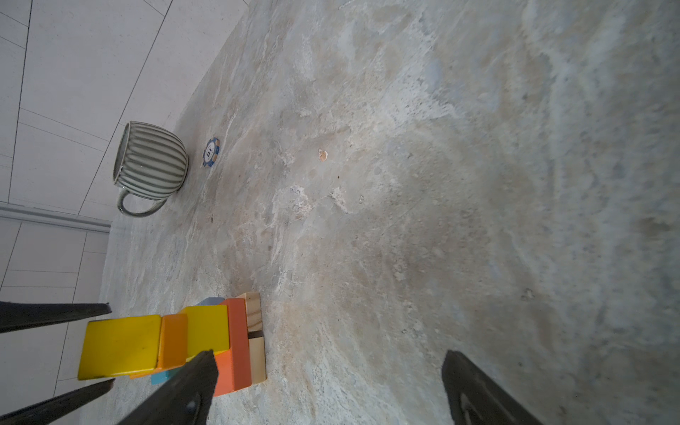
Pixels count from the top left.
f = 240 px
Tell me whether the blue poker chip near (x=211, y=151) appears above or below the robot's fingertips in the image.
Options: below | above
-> above
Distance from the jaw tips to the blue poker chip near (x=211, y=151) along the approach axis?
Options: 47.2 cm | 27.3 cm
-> 27.3 cm
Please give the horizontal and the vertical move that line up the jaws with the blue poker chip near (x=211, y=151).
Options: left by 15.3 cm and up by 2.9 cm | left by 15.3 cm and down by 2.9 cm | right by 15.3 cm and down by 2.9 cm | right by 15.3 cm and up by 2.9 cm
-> left by 15.3 cm and up by 2.9 cm
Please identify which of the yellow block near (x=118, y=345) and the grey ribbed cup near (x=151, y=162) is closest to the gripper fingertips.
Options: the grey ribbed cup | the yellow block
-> the yellow block
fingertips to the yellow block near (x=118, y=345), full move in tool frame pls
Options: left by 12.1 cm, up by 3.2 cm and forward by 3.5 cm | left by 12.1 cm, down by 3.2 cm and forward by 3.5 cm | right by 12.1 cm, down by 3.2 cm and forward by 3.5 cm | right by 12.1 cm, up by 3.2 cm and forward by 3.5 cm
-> left by 12.1 cm, down by 3.2 cm and forward by 3.5 cm
